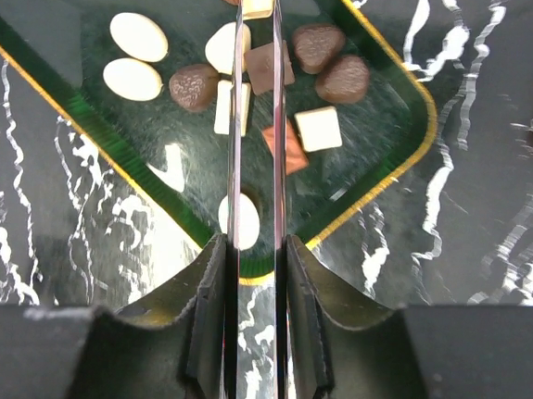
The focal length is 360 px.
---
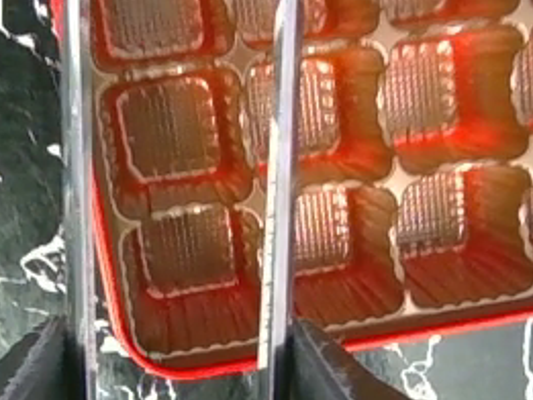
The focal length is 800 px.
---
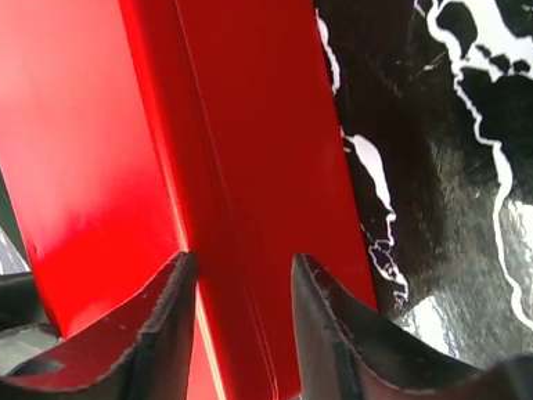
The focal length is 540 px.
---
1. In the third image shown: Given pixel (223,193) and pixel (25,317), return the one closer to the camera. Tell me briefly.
Weighing pixel (223,193) against pixel (25,317) for camera distance, the nearer is pixel (223,193).
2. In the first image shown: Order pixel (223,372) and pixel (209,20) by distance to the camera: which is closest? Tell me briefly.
Pixel (223,372) and pixel (209,20) differ in depth, and the closer of them is pixel (223,372).
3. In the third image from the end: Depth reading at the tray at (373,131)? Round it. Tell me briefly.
The tray at (373,131) sits 25 cm from the camera.
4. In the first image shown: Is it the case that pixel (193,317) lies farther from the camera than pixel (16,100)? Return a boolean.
False
